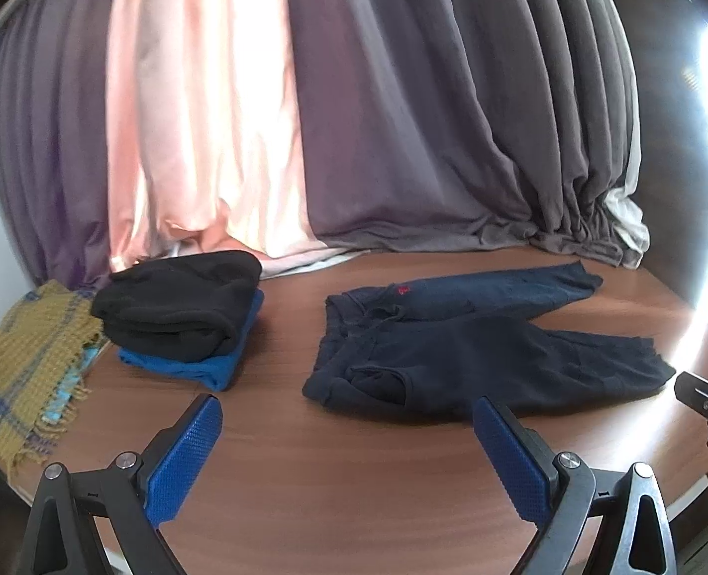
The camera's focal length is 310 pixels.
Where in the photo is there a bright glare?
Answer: Along the right side
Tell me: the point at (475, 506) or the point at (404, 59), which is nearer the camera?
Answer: the point at (475, 506)
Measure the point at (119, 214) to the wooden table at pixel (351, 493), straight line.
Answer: 27.4 inches
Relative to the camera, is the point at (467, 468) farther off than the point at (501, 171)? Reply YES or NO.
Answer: NO
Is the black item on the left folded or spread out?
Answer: It is folded and stacked on top of a blue item.
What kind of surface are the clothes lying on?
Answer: A brown wooden tabletop
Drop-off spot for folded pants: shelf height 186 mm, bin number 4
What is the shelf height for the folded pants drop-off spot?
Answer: The shelf height is 186 mm.
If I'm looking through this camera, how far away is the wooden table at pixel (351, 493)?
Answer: 8.6 inches
